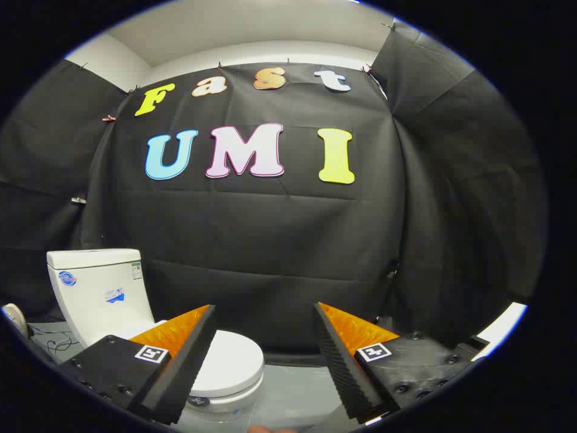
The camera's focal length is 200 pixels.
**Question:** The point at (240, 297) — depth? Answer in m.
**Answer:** ~0.772 m.

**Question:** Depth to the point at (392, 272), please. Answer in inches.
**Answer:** ~32.3 in.

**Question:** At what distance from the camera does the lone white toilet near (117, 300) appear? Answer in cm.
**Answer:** ~37.2 cm.

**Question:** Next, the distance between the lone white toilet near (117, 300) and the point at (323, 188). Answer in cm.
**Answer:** ~94.1 cm.

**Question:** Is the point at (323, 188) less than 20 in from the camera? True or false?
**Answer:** False.

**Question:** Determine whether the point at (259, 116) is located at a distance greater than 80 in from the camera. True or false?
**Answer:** False.

